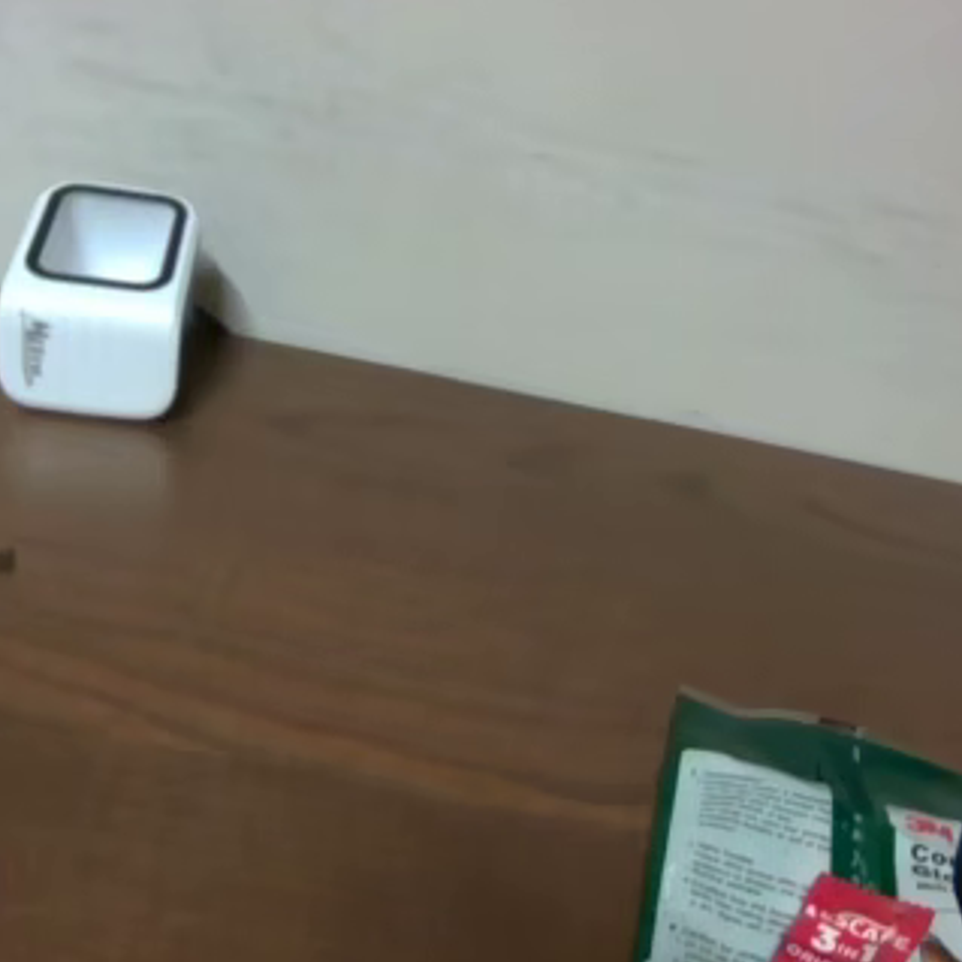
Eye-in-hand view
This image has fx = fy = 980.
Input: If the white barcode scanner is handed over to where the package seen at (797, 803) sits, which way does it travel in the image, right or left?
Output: right
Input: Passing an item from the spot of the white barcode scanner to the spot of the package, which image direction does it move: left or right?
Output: right
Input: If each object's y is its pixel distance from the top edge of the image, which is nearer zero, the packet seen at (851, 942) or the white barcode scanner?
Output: the white barcode scanner
